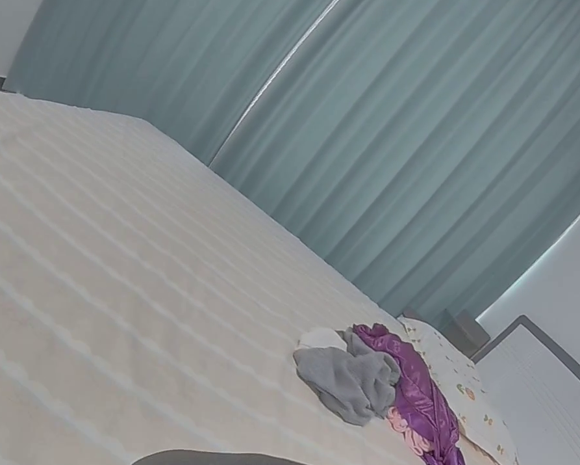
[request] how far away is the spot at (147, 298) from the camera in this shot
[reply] It's about 0.459 m away.
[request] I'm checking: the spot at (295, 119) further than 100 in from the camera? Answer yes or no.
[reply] no
